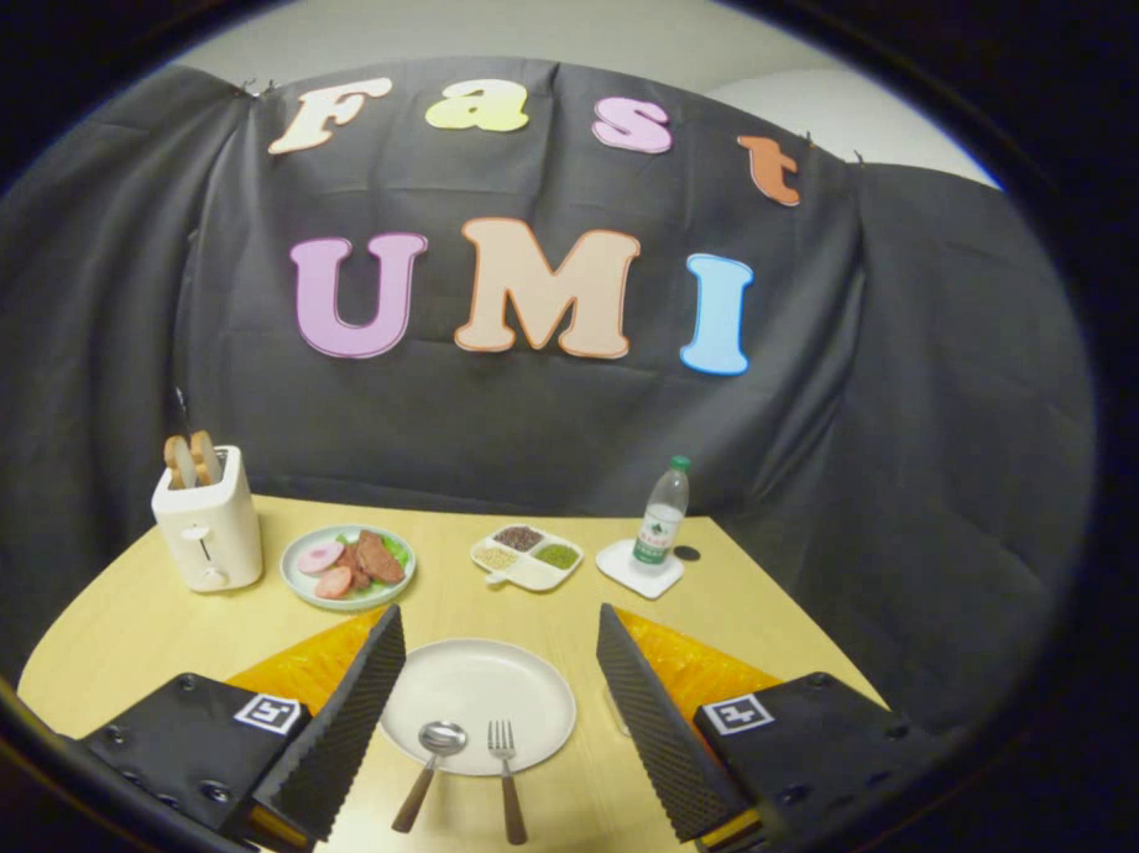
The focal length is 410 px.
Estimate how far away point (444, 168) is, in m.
0.653
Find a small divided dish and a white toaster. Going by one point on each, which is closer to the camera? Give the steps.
Small divided dish: pixel (520, 554), depth ≈ 65.6 cm
White toaster: pixel (205, 517), depth ≈ 38.8 cm
Compare the depths: 38.8 < 65.6
Closer to the camera: white toaster
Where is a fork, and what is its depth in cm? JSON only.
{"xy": [502, 743], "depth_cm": 30.2}
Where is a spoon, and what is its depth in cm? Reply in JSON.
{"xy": [442, 737], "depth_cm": 29.7}
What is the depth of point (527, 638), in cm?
47.8
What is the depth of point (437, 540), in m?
0.692
